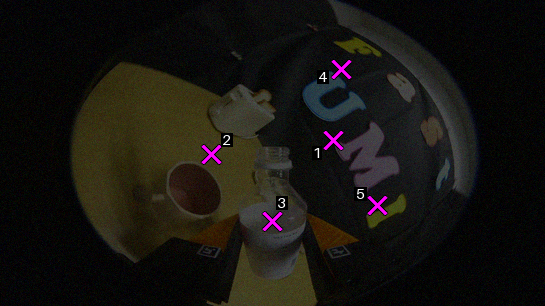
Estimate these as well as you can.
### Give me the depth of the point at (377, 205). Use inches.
23.9

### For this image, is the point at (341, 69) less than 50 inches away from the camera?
Yes

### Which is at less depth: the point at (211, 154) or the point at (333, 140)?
point at (211, 154)

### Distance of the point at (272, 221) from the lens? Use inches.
3.9

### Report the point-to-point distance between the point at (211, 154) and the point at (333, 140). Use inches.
23.1

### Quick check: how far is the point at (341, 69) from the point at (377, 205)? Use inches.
38.2

